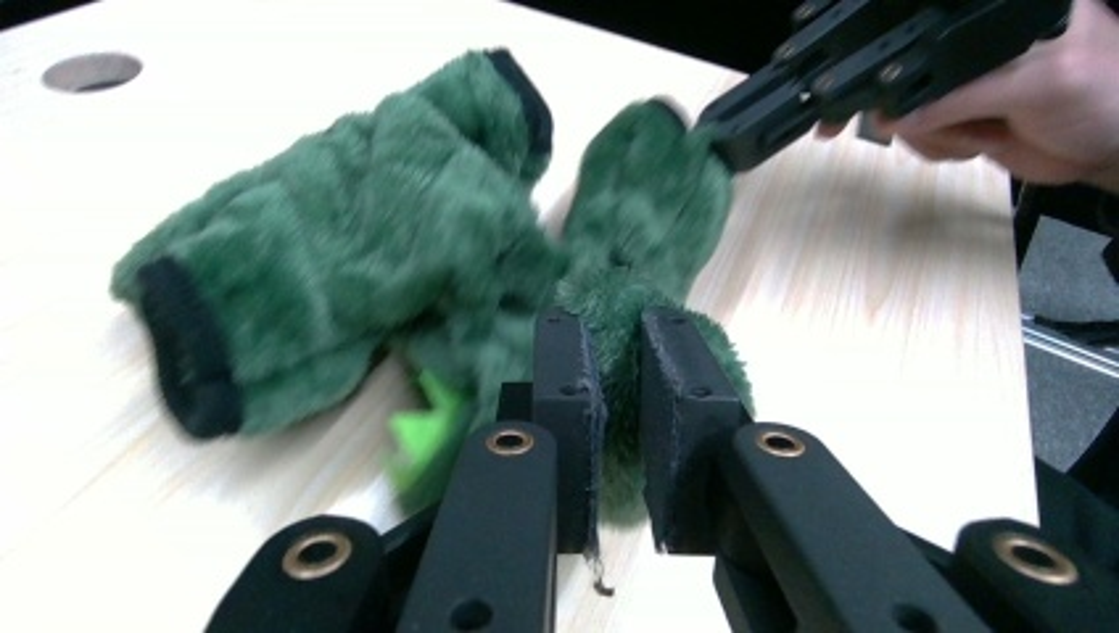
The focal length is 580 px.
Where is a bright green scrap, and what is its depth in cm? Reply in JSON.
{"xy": [428, 439], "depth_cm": 18.0}
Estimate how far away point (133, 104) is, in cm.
32.1
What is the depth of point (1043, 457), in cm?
94.5
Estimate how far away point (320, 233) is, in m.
0.176
